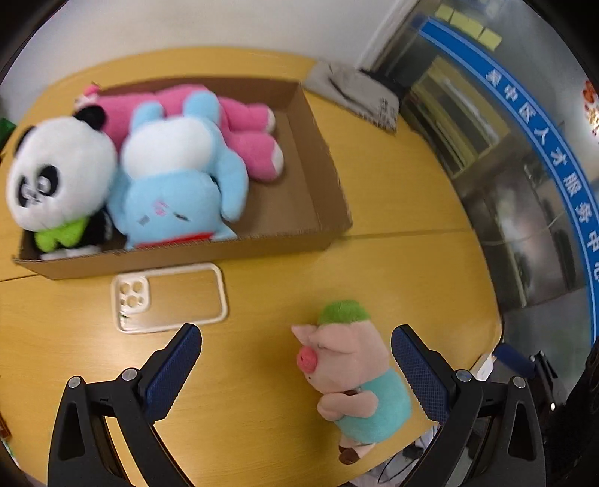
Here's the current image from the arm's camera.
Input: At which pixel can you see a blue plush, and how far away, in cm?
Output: 180,187, 19 cm
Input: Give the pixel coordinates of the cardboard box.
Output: 318,187
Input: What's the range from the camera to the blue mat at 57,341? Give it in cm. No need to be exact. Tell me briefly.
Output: I can't answer that: there isn't a blue mat in the photo.
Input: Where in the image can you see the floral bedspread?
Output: I'd need a view that shows the floral bedspread, and this one doesn't.
